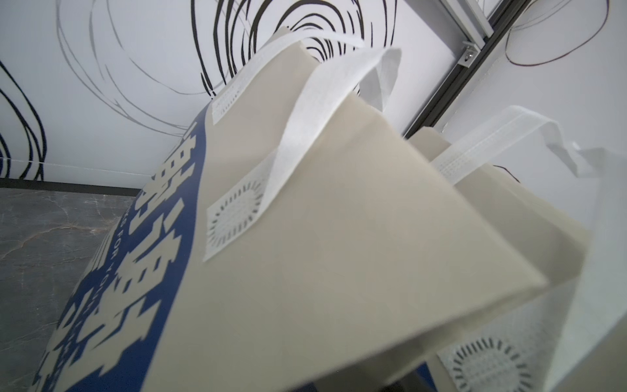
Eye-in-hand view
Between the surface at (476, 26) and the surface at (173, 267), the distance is 548 millimeters.
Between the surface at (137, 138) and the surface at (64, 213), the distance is 119 millimeters.
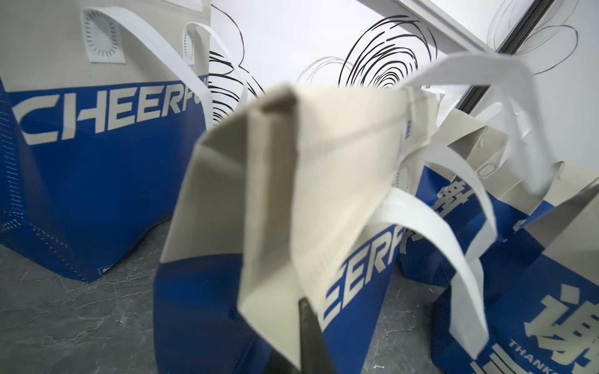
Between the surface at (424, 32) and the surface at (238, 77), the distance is 495 millimeters.
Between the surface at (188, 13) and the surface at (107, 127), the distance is 129 millimeters.
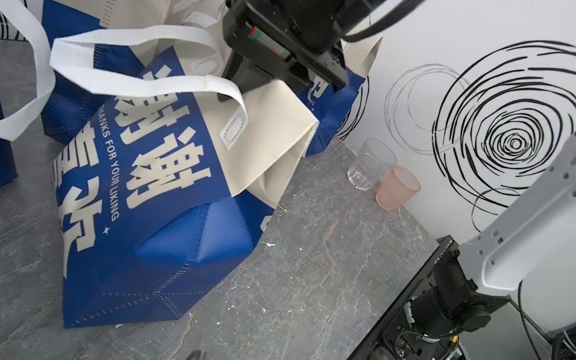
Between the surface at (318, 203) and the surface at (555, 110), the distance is 473 millimeters.
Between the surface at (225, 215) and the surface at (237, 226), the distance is 14 millimeters.
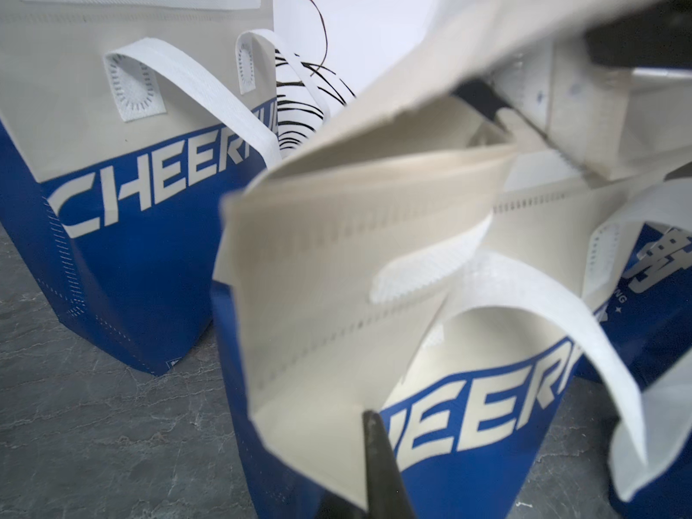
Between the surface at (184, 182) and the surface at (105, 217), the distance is 49 millimeters.
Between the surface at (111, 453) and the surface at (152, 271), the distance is 140 millimeters.
